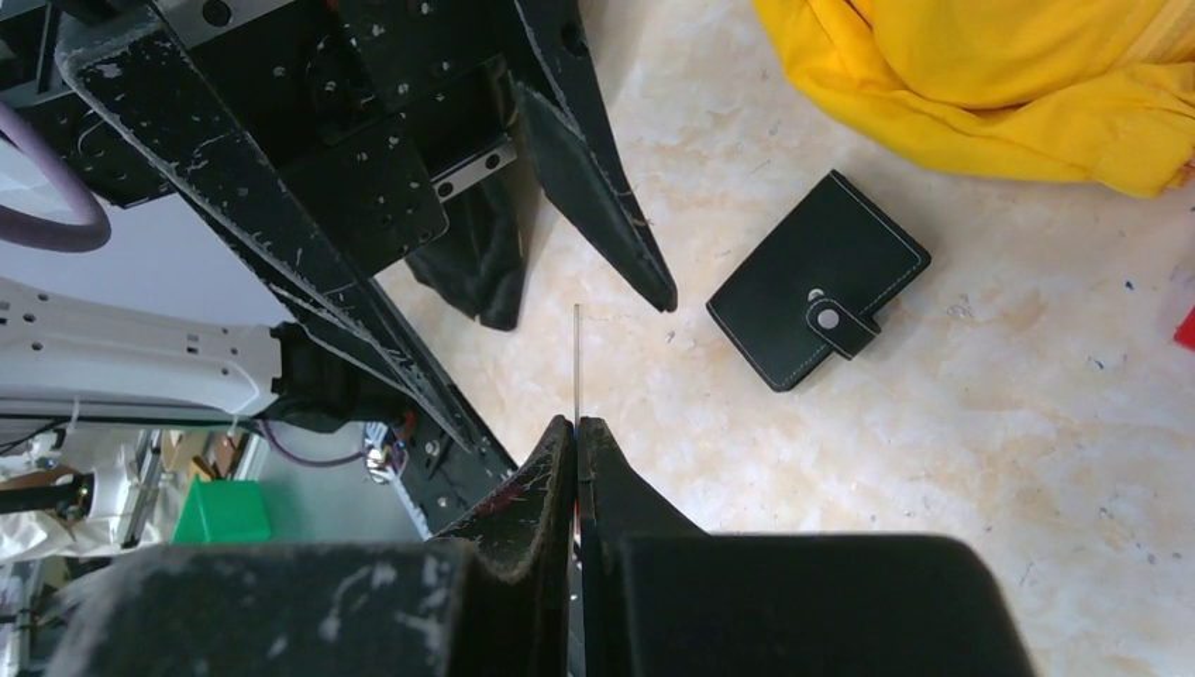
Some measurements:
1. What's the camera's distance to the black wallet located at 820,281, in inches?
~12.8 inches
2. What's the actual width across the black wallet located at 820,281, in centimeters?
~10.4 centimeters
